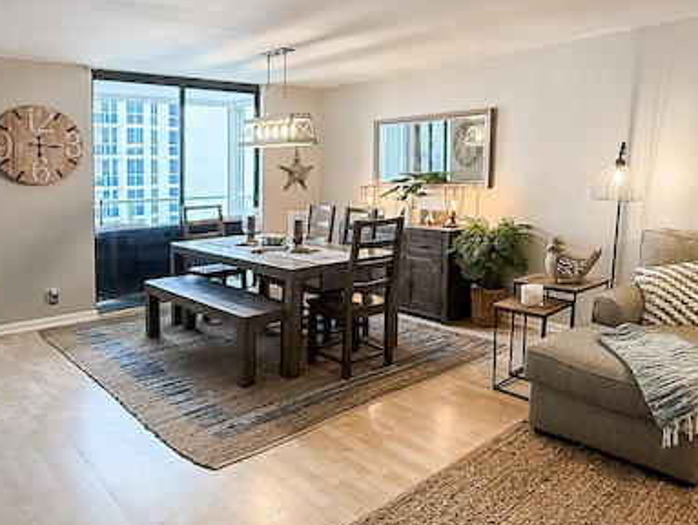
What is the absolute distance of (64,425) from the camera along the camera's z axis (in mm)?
3299

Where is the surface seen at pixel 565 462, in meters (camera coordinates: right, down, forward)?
(1.02, 0.93, 2.68)

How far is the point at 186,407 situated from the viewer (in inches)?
136

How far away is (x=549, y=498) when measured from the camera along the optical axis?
94.5 inches

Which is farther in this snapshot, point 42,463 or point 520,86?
point 520,86

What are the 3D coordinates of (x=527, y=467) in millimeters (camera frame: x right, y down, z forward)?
(826, 939, 2648)

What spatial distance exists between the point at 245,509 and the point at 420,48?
141 inches

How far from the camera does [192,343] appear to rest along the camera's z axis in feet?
15.2

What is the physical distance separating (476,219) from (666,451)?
117 inches

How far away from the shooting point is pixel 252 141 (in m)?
4.61

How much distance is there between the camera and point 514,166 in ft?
15.9

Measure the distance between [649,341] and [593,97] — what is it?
7.29ft

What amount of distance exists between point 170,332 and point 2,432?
5.85 ft

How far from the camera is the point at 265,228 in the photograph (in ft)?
22.1

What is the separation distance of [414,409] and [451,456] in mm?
579

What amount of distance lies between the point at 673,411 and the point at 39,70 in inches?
208

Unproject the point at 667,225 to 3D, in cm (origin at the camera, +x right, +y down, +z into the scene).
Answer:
(221, -26, 384)

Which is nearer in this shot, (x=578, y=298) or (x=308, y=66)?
(x=578, y=298)

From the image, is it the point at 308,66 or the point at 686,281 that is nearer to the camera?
the point at 686,281

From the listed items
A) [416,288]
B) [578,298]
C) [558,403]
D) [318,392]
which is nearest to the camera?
[558,403]

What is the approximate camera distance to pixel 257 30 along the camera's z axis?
4017mm

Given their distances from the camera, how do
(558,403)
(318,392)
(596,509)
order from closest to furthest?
(596,509)
(558,403)
(318,392)

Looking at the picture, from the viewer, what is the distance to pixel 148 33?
13.6 feet
